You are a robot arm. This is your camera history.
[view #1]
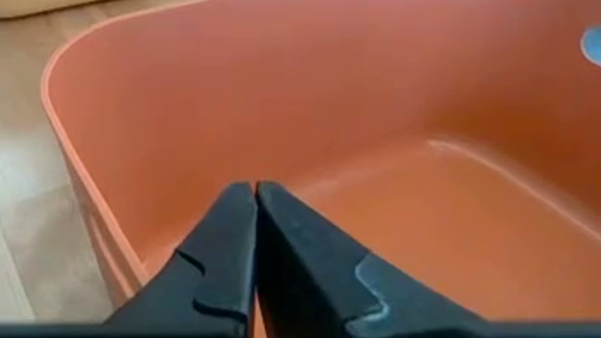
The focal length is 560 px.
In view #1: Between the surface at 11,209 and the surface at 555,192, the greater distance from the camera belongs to the surface at 555,192.
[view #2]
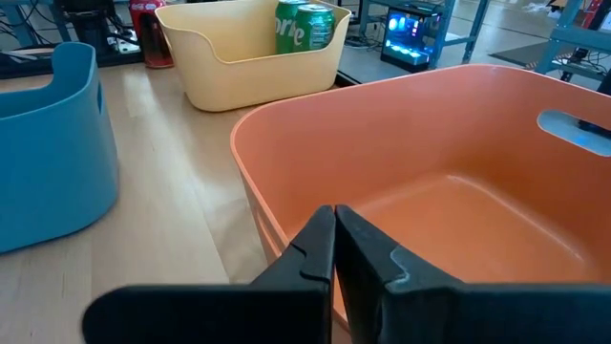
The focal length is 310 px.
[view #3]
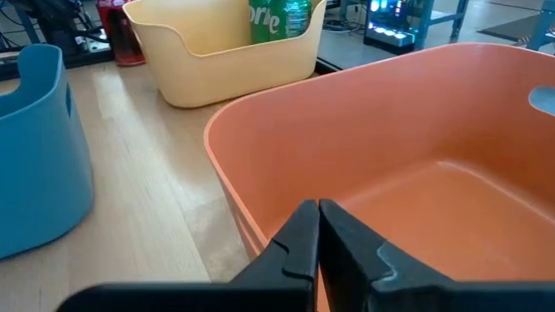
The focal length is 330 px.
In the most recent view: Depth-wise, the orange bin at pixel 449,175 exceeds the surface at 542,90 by fifty millimetres.
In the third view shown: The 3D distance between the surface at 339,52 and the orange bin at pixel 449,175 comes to three thousand fifty-seven millimetres.
